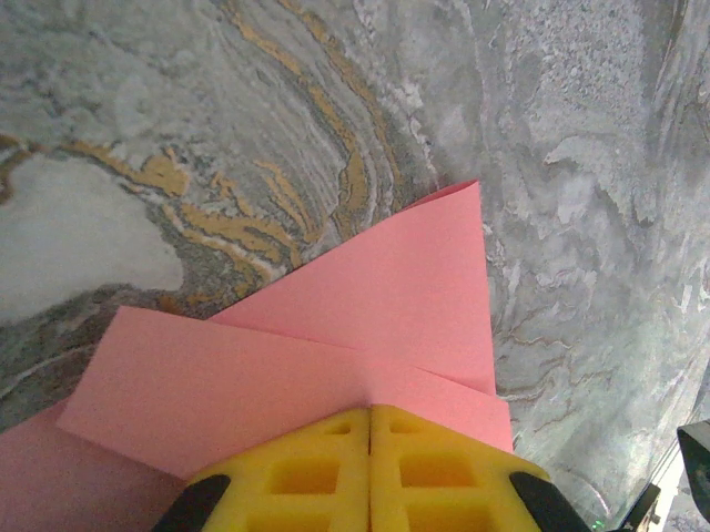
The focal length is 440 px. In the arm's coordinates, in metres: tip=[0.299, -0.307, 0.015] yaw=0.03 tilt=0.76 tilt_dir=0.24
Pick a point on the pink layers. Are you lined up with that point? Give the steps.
Pink layers: at (366, 311)
Spot straight below the gripper: (363, 427)
Offset right in the image: about -0.001 m
Offset up in the image: about 0.029 m
Image right, in the arm's axes = (cos(yaw), sin(yaw)) = (cos(0.03), sin(0.03)) = (1.000, 0.030)
Image up, in the arm's axes = (-sin(yaw), cos(yaw)) = (-0.030, 1.000)
Move = offset right * image right + offset up * image up = -0.001 * (1.000, 0.030) + 0.029 * (-0.030, 1.000) = (-0.002, 0.029) m
Target = tip + move = (0.299, -0.307) + (-0.002, 0.029) = (0.297, -0.278) m
Distance to move = sqrt((-0.002)^2 + 0.029^2) = 0.029 m
Lined up (within 0.02 m)? 0.029 >= 0.02, so no
